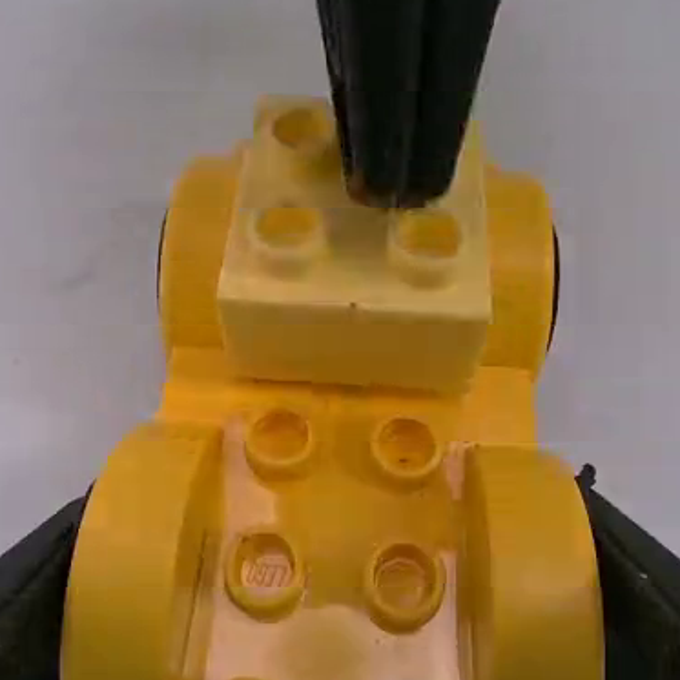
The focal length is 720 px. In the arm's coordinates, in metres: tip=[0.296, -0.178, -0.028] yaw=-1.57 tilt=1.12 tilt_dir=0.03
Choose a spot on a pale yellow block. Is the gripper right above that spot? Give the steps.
Pale yellow block: pixel (352, 338)
Going straight down, the gripper lands at: (331, 531)
Offset right in the picture ≈ 0.004 m
Offset up in the picture ≈ 0.017 m
Picture right, in the arm's axes = (cos(yaw), sin(yaw)) = (cos(-1.57), sin(-1.57)) = (0.001, -1.000)
Picture up, in the arm's axes = (-sin(yaw), cos(yaw)) = (1.000, 0.001)
Move = offset right × picture right + offset up × picture up = 0.004 × (0.001, -1.000) + 0.017 × (1.000, 0.001) = (0.017, -0.004) m
Goal = tip + move = (0.296, -0.178) + (0.017, -0.004) = (0.313, -0.182) m
Length of the move = √(0.017² + (-0.004)²) = 0.017 m
Lined up (within 0.02 m)? 0.017 < 0.02, so yes
